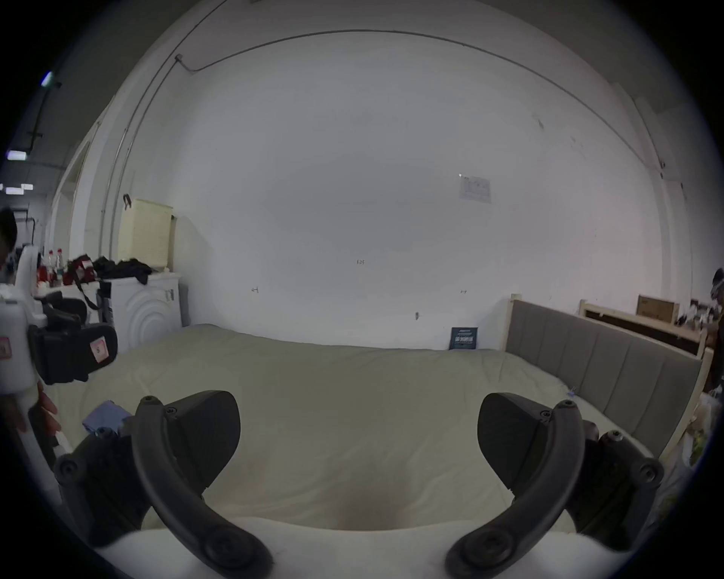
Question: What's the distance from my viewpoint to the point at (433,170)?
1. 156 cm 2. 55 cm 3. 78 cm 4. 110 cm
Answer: 4

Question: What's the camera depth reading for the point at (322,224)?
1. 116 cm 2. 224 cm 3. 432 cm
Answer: 1

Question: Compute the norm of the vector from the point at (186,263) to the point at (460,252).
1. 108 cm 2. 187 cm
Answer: 2

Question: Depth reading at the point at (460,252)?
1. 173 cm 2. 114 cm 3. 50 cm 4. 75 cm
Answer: 2

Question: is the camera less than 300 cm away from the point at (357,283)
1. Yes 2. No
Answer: 1

